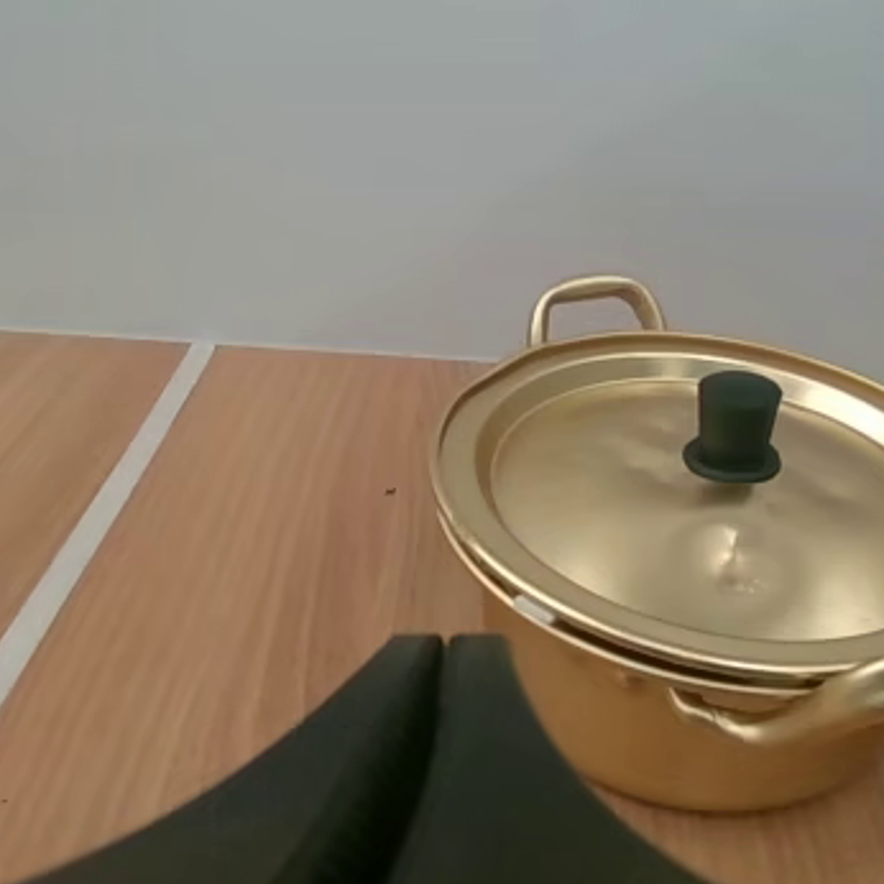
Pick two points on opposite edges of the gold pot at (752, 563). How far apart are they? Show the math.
True size ≈ 18.7 cm
Edge pixels: (590, 280), (865, 764)
Size in the image = √((865 − 590)² + (764 − 280)²) = 557 px
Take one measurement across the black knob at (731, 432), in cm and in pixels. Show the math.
True size ≈ 3.1 cm
Edge pixels: (731, 371), (731, 481)
Size in the image = 481 − 371 = 110 px
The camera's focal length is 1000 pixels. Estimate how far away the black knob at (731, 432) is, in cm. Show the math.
Depth = focal length × true size / size in the image = 1000 × 3.1 / 110 = 28.2 cm
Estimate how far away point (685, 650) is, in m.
0.223
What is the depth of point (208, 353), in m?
0.483
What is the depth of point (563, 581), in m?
0.246
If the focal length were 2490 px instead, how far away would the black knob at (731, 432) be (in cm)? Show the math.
Depth = focal length × true size / size in the image = 2490 × 3.1 / 110 = 70.2 cm
